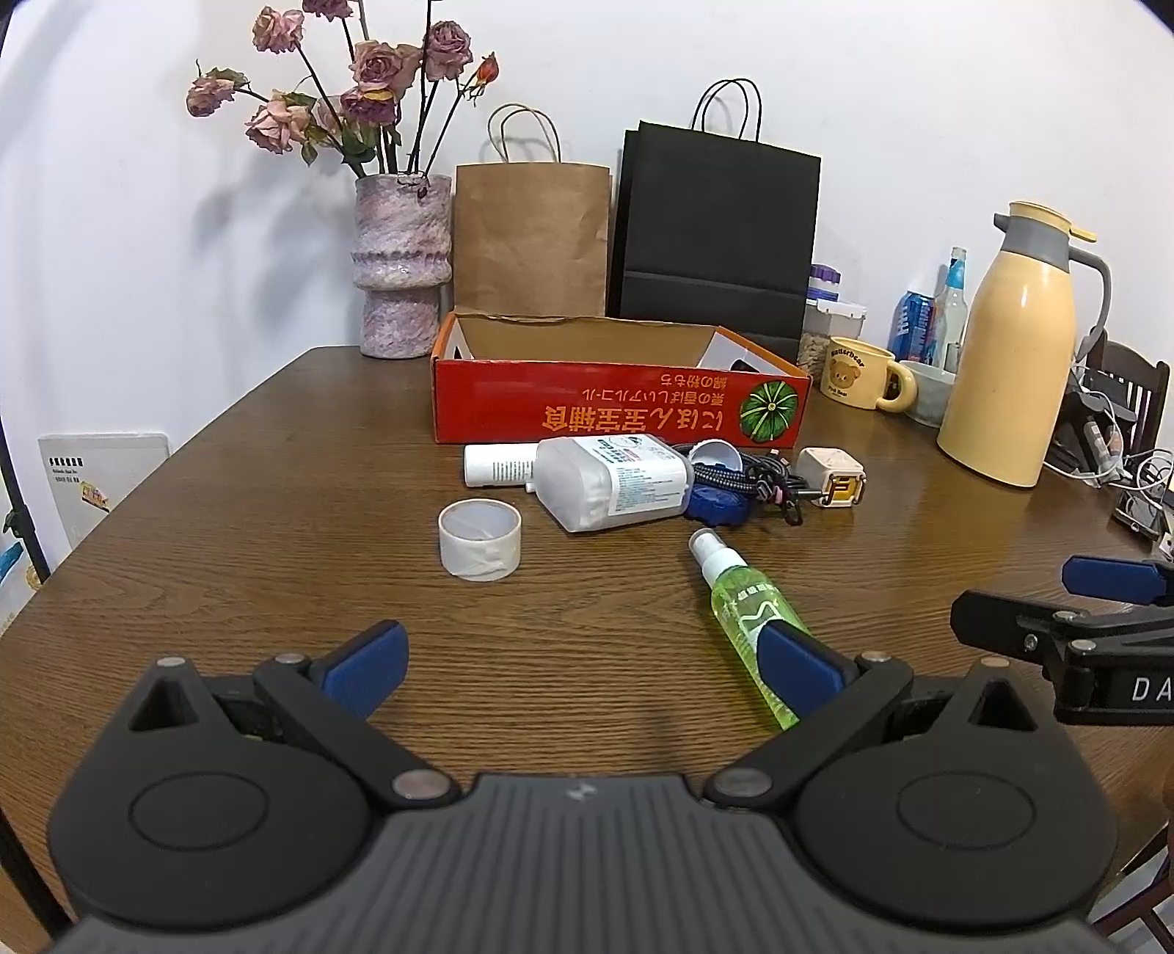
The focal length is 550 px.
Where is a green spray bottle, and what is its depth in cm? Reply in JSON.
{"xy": [748, 601], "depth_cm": 23.7}
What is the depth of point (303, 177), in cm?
63.1
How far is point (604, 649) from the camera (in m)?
0.243
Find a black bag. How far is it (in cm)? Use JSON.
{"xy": [715, 216], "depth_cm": 61.6}
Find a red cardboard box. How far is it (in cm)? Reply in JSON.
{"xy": [507, 379], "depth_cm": 41.3}
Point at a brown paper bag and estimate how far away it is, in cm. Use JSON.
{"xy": [527, 223], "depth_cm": 64.9}
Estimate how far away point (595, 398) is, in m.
0.433
